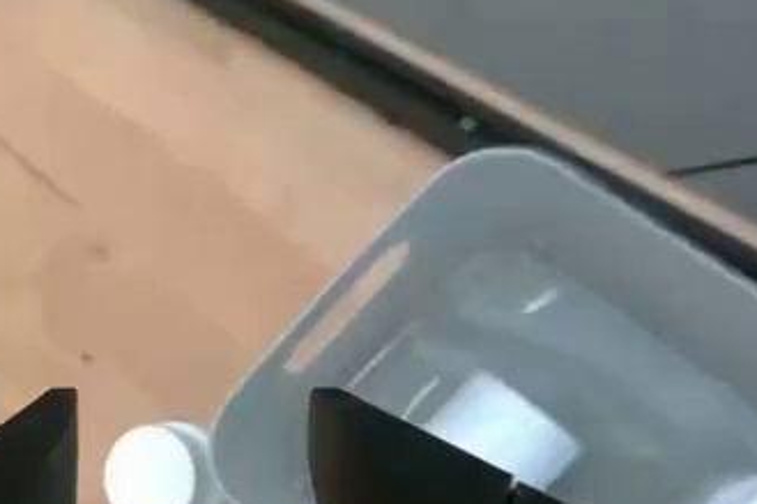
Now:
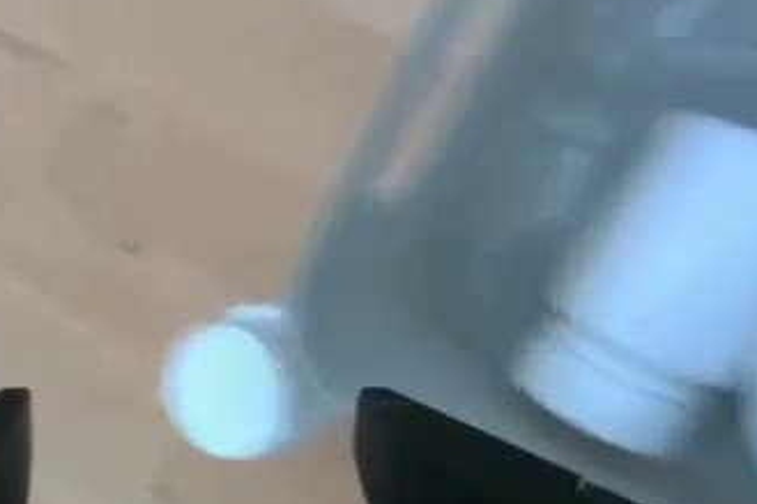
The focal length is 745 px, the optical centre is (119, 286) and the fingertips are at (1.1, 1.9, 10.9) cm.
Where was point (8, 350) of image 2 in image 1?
out of view
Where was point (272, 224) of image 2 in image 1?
[204, 369]
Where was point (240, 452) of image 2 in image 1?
out of view
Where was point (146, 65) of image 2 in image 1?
[137, 224]
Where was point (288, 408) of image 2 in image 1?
[197, 500]
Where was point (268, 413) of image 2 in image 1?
[181, 499]
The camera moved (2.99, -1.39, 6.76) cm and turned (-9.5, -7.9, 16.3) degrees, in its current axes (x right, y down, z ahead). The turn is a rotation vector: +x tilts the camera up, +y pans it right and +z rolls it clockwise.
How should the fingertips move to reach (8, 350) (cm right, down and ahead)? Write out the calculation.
Same point in image 1: out of view, so can't triangulate
Depth by eye ≈ 33.8 cm
Right of the camera = (x − centre x) × depth / focal length = (8 − 119) × 33.8 / 745 = -5.0 cm
Down from the camera = (y − centre y) × depth / focal length = (350 − 286) × 33.8 / 745 = 2.9 cm
Offset = (right, down, depth) − fingertips = (-5.0, 2.9, 33.8) − (1.1, 1.9, 10.9) = (-6.1, 1.0, 22.9) cm
Between the fingers? no
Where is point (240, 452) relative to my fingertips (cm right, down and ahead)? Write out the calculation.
Same point in image 1: out of view, so can't triangulate
Depth by eye ≈ 18.7 cm
Right of the camera = (x − centre x) × depth / focal length = (240 − 119) × 18.7 / 745 = 3.0 cm
Down from the camera = (y − centre y) × depth / focal length = (452 − 286) × 18.7 / 745 = 4.2 cm
Offset = (right, down, depth) − fingertips = (3.0, 4.2, 18.7) − (1.1, 1.9, 10.9) = (1.9, 2.3, 7.8) cm
Between the fingers? no
